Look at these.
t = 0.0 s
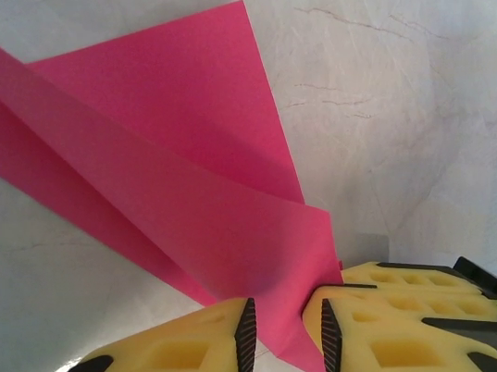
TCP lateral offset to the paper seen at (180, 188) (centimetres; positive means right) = -2.8
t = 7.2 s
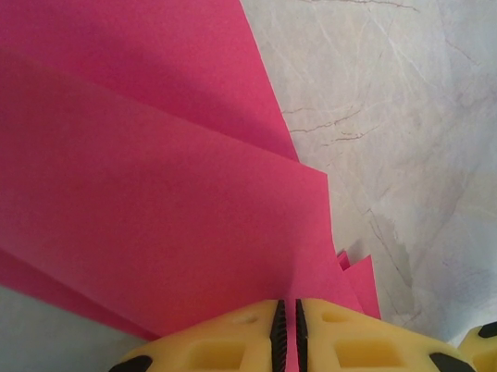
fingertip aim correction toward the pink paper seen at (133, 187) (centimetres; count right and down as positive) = [-2.8, -4.2]
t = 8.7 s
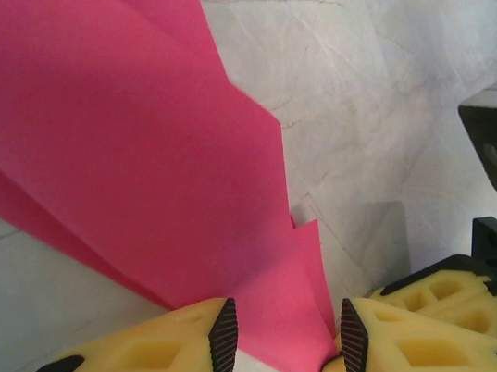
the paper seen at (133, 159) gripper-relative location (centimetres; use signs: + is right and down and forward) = [-3.5, -4.0, 0.8]
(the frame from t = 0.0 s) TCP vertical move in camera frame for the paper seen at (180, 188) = up
